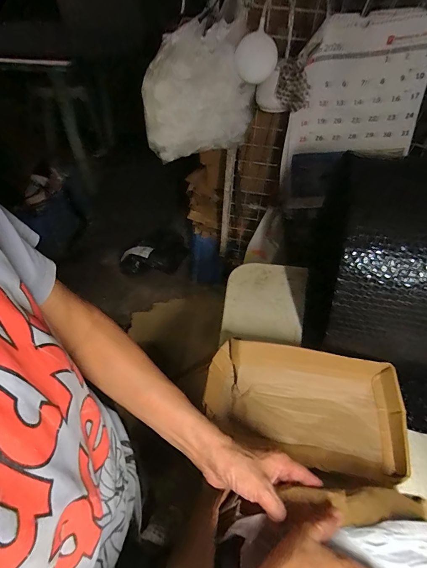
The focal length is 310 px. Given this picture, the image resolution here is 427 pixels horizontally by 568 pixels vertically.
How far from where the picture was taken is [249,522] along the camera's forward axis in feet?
1.062

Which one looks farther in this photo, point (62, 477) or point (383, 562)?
point (383, 562)

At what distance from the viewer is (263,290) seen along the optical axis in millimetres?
727

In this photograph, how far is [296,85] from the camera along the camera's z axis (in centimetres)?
70.2

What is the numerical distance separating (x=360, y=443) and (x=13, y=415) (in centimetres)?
50.5

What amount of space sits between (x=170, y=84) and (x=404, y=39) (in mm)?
485

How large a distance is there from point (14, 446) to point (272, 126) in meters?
0.912

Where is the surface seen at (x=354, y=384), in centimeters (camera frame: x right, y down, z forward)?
(24.4, 17.4, 54.2)

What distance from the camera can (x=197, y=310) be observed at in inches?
53.36

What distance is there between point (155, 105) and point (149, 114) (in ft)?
0.100

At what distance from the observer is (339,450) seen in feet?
1.608

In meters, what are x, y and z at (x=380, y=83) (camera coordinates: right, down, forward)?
(0.365, -0.440, 0.683)

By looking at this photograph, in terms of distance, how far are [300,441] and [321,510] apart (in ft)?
0.538

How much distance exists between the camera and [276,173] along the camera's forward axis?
0.952m

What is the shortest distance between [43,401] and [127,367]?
144 mm

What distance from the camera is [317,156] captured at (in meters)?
0.853

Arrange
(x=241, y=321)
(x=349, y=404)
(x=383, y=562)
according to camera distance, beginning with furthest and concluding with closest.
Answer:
(x=241, y=321) > (x=349, y=404) > (x=383, y=562)

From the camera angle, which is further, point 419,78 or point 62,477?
point 419,78

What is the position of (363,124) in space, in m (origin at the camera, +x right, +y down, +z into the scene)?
(0.370, -0.395, 0.771)

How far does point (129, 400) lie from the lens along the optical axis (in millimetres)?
350

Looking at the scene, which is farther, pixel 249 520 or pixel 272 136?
pixel 272 136

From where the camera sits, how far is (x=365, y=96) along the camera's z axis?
715mm

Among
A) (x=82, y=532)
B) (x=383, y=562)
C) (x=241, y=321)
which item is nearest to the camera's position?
(x=82, y=532)
